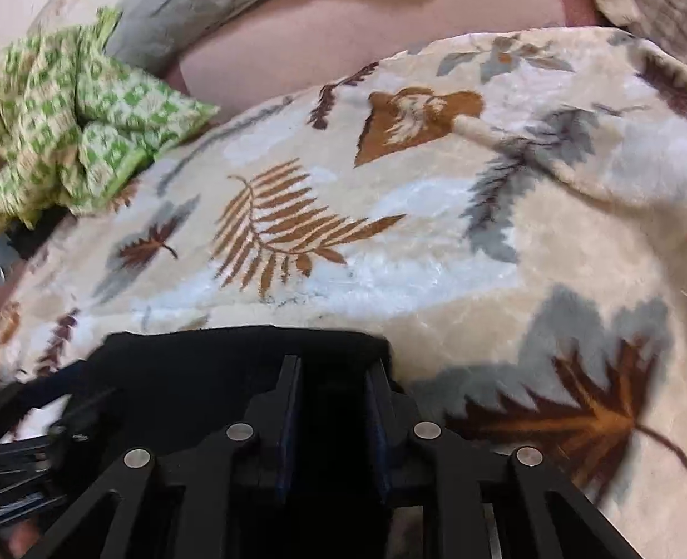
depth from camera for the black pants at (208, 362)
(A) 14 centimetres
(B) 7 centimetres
A
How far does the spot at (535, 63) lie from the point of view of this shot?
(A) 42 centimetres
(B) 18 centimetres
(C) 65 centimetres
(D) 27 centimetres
D
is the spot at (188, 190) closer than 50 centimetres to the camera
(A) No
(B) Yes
B
